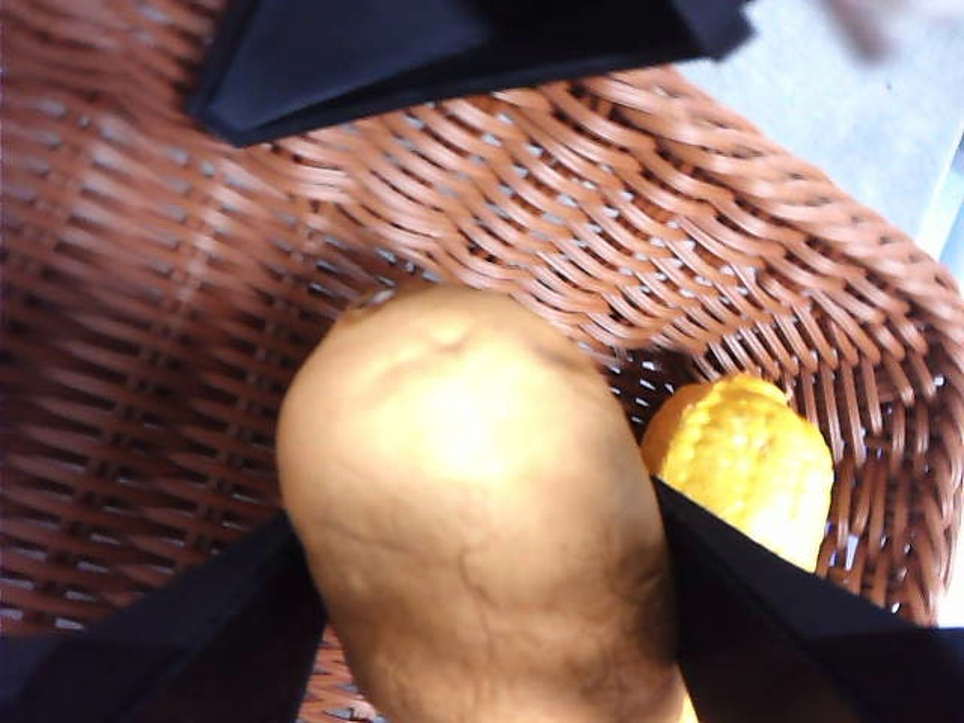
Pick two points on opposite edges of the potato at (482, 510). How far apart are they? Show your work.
Physical size ≈ 5.4 cm
Edges: (297, 532), (653, 491)
Size in the image = √((653 − 297)² + (532 − 491)²) = 358 px
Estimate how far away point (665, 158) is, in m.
0.187
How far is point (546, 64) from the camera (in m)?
0.117
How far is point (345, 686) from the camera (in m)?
0.191
